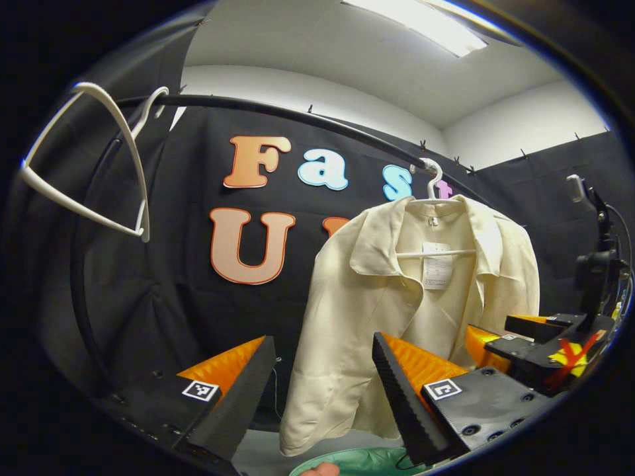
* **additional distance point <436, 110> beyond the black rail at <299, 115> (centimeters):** 151.1
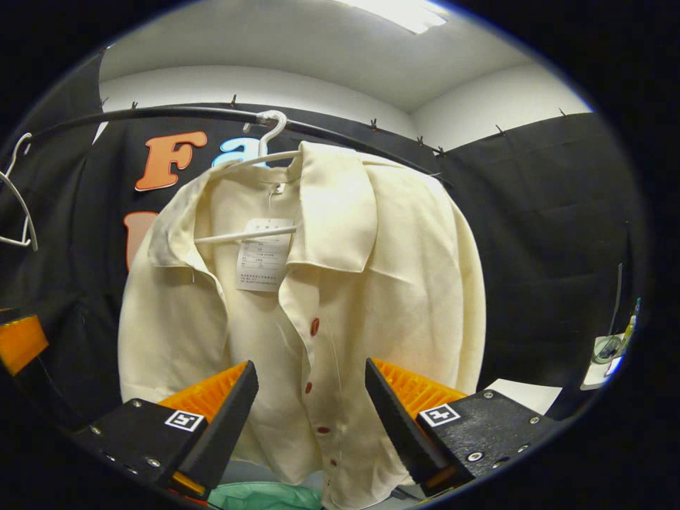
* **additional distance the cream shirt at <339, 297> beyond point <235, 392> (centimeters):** 10.7
